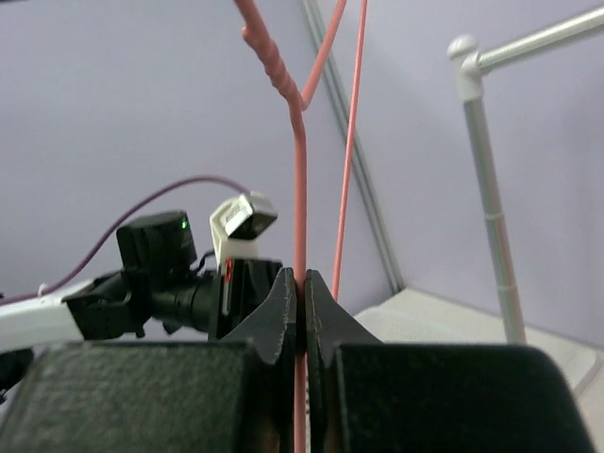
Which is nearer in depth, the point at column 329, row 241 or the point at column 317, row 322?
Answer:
point at column 317, row 322
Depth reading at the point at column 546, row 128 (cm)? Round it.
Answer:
56
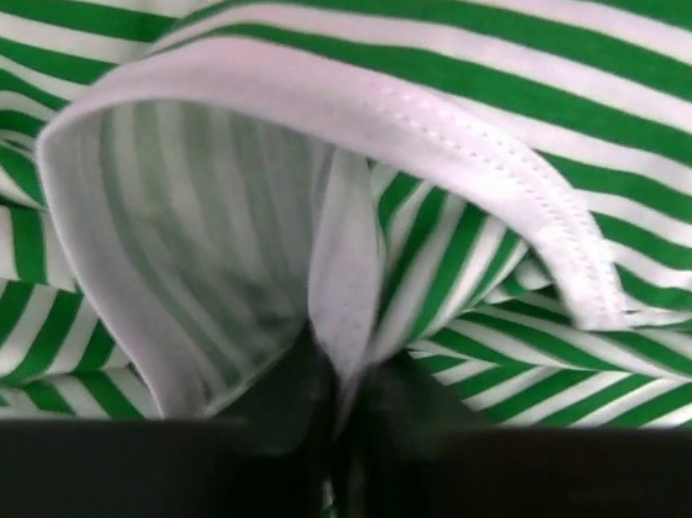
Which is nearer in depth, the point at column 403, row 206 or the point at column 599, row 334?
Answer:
point at column 403, row 206
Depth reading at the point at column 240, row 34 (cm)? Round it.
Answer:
9
